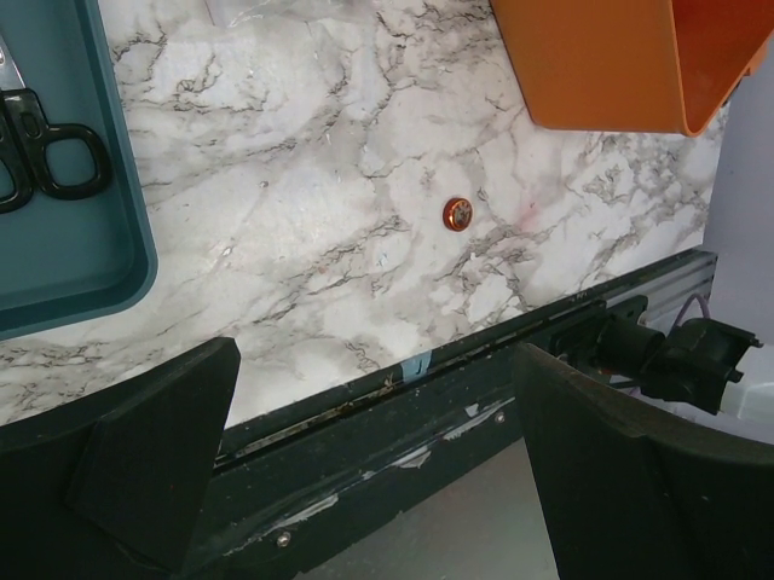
What's the range from the camera to the teal tray at <79, 260> in cm? Answer: 22.7
In this picture, the teal tray at <79, 260> is left of the gripper or right? Answer: left
